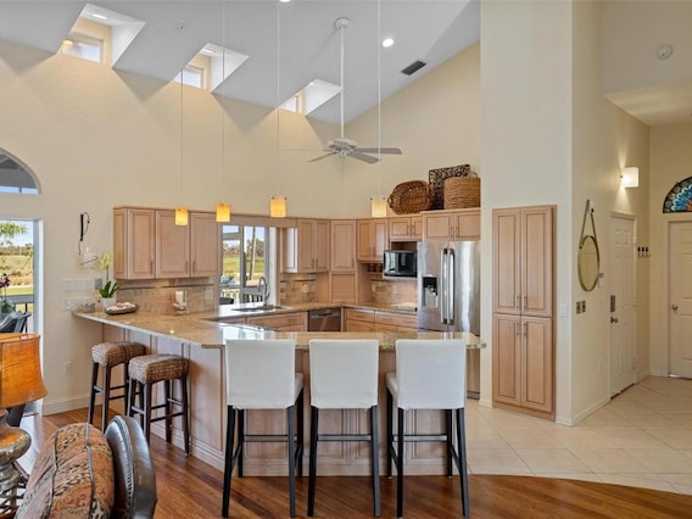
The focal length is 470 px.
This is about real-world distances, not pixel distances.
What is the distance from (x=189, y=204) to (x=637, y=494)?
531 centimetres

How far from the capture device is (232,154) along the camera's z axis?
637 centimetres

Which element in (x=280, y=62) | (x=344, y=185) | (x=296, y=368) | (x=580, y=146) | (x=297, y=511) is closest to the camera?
(x=297, y=511)

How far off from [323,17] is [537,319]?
153 inches

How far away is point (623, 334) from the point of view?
5785 millimetres

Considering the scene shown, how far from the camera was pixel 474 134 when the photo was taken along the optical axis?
6.29 m

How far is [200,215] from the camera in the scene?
5814 mm

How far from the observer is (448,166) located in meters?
6.56

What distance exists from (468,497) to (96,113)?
17.0ft

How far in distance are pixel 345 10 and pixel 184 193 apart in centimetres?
285

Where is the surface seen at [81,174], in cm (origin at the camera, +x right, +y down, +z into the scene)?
(-287, -92, 509)

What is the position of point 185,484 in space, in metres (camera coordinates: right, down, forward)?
(-1.13, 1.58, 3.32)

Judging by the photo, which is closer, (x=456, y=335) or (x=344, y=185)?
(x=456, y=335)

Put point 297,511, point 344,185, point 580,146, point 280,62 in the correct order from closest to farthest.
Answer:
point 297,511
point 580,146
point 280,62
point 344,185

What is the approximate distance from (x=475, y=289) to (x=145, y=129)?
13.9 feet

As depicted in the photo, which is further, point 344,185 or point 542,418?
point 344,185

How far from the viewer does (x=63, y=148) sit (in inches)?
196

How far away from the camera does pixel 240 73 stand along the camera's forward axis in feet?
19.3

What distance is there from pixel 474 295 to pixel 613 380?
6.40ft

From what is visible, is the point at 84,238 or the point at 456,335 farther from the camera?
the point at 84,238

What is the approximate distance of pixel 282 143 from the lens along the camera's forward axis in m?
6.92

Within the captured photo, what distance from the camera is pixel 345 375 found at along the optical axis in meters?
3.04

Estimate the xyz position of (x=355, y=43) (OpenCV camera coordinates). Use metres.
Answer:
(0.11, -2.61, 5.70)
